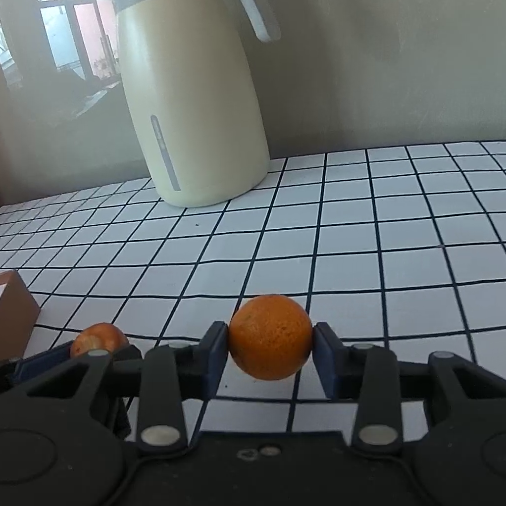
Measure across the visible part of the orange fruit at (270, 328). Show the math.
True size ≈ 3.0 cm
Edges: (270, 295), (270, 380)
Size in pixels = 380 - 295 = 85 px
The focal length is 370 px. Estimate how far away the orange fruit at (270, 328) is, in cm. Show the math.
Distance from the camera = focal length · true size / size in pixels = 370 · 3.0 / 85 = 13.1 cm
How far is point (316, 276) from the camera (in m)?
0.247
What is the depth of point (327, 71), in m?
0.396
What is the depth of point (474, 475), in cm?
4.3
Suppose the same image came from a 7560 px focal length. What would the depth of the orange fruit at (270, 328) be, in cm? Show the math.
Distance from the camera = focal length · true size / size in pixels = 7560 · 3.0 / 85 = 266.8 cm
